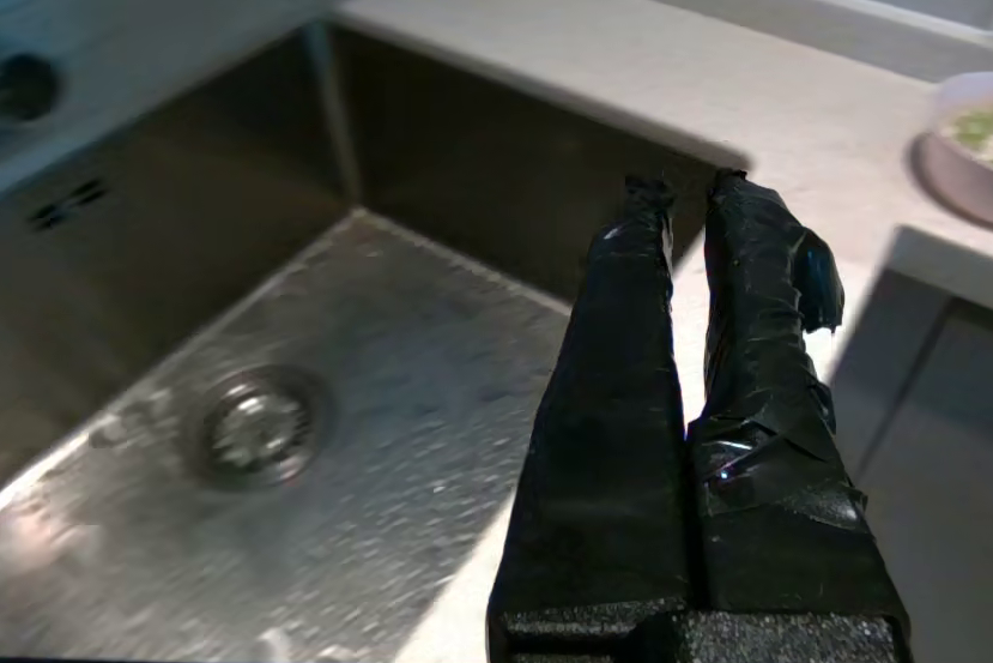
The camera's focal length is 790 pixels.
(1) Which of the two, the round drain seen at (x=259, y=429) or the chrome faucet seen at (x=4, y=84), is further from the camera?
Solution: The round drain.
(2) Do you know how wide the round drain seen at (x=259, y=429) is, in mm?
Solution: 101 mm.
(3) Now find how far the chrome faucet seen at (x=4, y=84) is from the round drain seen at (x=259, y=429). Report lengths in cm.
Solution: 28.8 cm.
